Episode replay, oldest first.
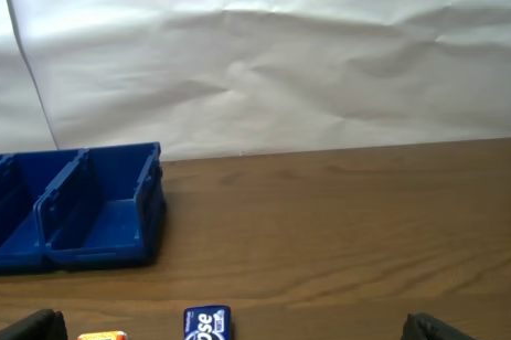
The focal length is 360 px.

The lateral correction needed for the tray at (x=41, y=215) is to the left.
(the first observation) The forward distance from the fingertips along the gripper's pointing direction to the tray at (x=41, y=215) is 23 cm.
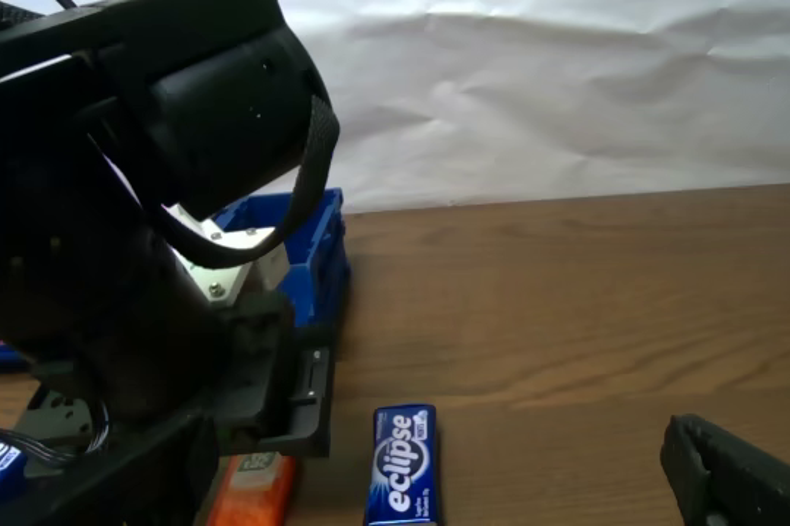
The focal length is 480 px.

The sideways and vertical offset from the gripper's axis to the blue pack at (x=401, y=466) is 3 cm to the left and 15 cm down.
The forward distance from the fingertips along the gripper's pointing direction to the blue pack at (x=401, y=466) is 10 cm.
